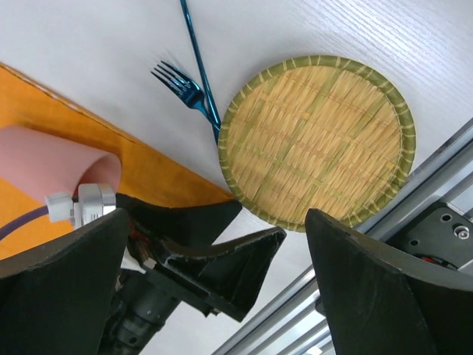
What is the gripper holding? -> The gripper does not appear to be holding anything.
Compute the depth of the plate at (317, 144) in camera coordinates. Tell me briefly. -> Estimated at 29.7 cm.
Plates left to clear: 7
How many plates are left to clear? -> There are 7 plates left to clear.
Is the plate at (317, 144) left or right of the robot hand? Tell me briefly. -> My answer: right.
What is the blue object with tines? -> It is a fork.
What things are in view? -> Woven round plate, blue fork, pink object, orange surface, black gripper parts, metal rails
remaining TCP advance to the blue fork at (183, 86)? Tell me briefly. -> Looks like 18.3 cm.
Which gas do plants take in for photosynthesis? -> Plants take in carbon dioxide for photosynthesis.
